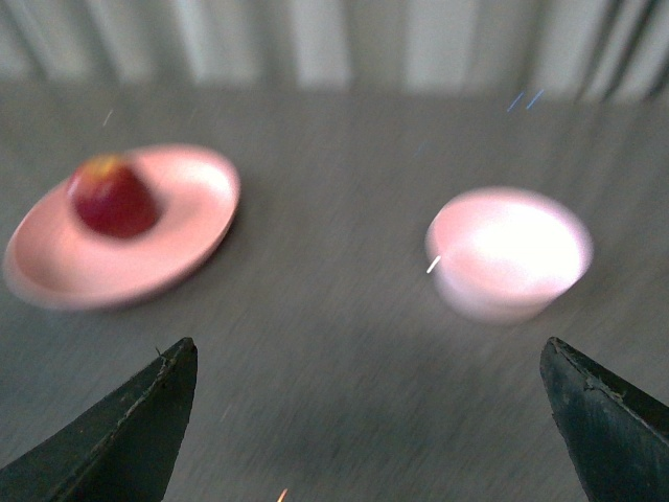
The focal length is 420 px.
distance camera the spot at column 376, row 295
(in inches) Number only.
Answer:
14.1
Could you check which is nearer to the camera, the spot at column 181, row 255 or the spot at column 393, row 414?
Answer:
spot at column 393, row 414
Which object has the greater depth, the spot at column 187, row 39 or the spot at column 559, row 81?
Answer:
spot at column 187, row 39
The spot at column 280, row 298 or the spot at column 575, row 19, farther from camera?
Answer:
spot at column 575, row 19
